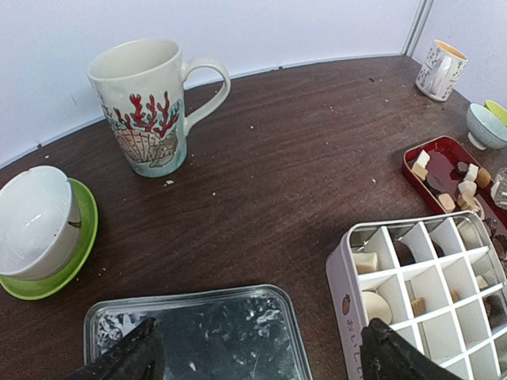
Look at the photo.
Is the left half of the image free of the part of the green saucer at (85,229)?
no
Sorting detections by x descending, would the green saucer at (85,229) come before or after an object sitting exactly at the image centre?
after
